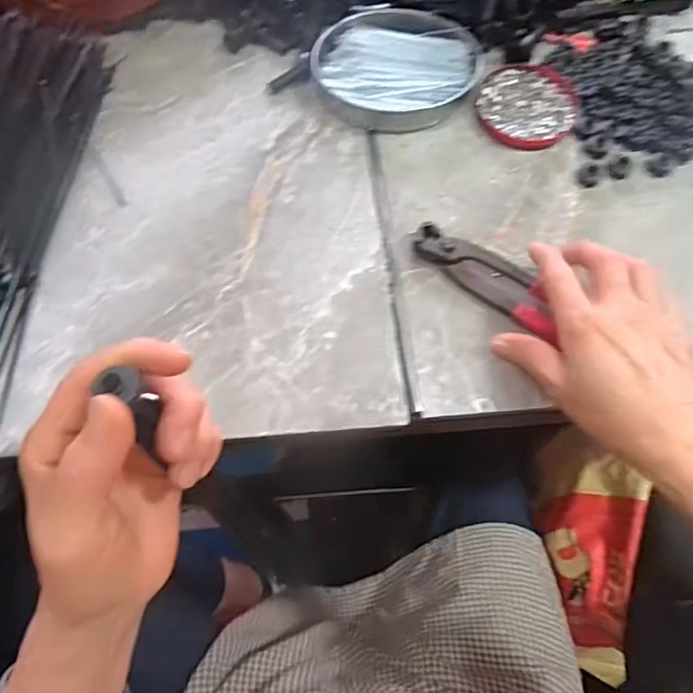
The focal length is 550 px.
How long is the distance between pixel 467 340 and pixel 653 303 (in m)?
0.115

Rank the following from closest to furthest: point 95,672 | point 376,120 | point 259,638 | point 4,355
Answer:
point 95,672
point 4,355
point 376,120
point 259,638

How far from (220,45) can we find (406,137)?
0.624ft

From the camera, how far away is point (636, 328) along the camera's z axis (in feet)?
1.114

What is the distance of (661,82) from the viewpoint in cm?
48.4

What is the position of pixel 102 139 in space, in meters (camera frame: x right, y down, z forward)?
(-0.201, -0.170, 0.437)

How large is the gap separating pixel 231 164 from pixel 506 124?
0.233 m

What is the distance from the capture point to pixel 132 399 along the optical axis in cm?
20.0

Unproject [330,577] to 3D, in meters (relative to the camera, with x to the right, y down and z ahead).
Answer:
(-0.032, 0.401, 0.961)

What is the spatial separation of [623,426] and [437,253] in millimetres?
171

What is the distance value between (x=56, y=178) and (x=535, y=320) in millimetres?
373

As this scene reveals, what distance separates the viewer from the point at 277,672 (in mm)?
503

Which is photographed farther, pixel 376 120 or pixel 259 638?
pixel 259 638

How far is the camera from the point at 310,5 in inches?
19.15

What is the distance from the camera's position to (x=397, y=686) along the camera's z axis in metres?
0.498

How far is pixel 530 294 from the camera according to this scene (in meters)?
0.406

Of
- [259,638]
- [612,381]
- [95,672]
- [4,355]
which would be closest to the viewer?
[95,672]

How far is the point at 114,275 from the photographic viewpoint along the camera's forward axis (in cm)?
39.6

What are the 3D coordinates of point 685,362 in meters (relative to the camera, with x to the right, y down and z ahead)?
(0.195, 0.009, 0.338)

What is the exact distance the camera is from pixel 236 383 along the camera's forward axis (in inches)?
14.78

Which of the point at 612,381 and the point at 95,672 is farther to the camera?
the point at 612,381

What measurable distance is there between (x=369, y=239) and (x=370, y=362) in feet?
0.330
